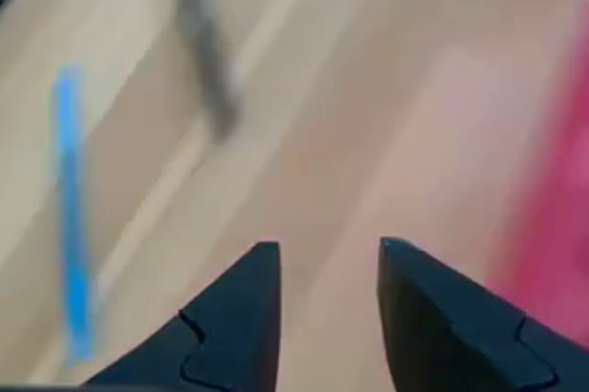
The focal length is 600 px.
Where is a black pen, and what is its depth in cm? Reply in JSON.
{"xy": [200, 24], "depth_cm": 33.8}
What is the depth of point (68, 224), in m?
0.30
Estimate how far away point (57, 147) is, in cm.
32.2
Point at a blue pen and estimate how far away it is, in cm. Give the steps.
Pixel: (70, 222)
Edge pixels: (66, 68), (80, 359)
Size in the image = √((80 − 66)² + (359 − 68)²) = 291 px
Physical size ≈ 16.0 cm
Distance from the camera = focal length × physical size / size in the image = 600 × 16.0 / 291 = 33.0 cm
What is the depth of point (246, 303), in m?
0.08
